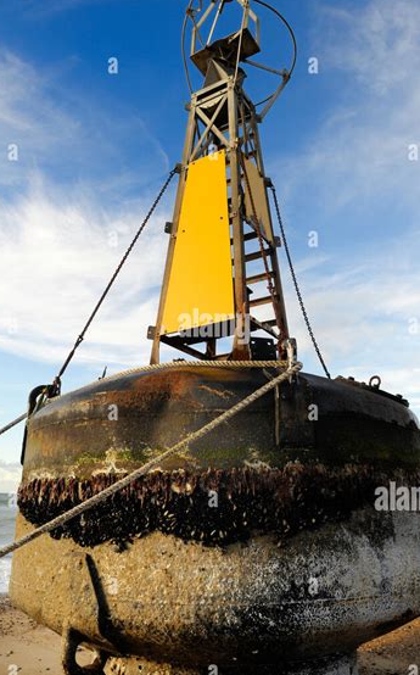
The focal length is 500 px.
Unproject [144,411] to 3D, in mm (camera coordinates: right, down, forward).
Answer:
(-436, 490, 3307)

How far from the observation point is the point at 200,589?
2.92 meters

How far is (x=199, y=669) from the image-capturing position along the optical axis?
10.7 ft

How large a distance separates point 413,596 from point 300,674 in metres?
0.97

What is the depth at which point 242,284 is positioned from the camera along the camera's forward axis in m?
4.90

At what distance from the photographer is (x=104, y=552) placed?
3.15 m

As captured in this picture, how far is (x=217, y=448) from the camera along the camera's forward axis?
3118 mm

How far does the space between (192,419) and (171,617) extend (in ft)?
3.87

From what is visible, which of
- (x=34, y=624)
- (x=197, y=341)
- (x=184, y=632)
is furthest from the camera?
(x=34, y=624)

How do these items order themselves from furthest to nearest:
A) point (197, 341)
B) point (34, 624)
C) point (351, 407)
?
point (34, 624), point (197, 341), point (351, 407)

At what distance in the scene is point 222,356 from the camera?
5.62m

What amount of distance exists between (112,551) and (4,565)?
14.2 m

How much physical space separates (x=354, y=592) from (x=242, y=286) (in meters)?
2.83

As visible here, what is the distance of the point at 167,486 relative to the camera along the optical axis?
10.1 ft

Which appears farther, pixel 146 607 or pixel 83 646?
pixel 83 646

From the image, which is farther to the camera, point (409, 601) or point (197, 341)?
point (197, 341)

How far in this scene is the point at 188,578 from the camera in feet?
9.67

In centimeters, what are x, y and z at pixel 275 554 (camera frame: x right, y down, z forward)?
(40, 132, 298)

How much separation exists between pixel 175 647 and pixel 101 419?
149 cm

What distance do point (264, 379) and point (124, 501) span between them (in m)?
1.20

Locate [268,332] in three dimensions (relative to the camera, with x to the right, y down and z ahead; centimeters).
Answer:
(64, -6, 551)

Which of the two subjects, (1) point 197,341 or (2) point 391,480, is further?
(1) point 197,341

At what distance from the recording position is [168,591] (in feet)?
9.70
